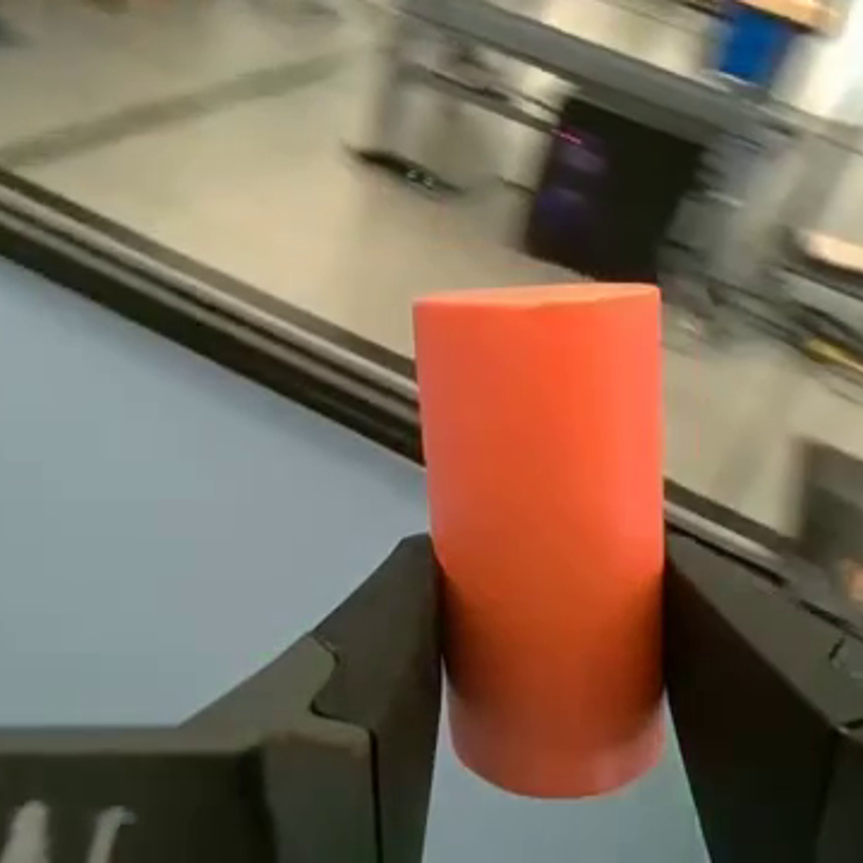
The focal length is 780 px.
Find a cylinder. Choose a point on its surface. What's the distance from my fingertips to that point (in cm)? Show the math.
Where the fingertips would meet: pixel (544, 566), depth ≈ 10.9 cm
Cylinder: pixel (538, 355), depth ≈ 8.3 cm
Forward = object depth - fingertip depth = 8.3 - 10.9 = -2.6 cm
Right of the fingertips ≈ -0.3 cm
Down from the fingertips ≈ -2.7 cm
Total distance = √(forward² + right² + down²) = √((-2.6)² + (-0.3)² + (-2.7)²) = 3.8 cm
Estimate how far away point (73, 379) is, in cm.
31.5
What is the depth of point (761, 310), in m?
2.52
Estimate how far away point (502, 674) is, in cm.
9.3
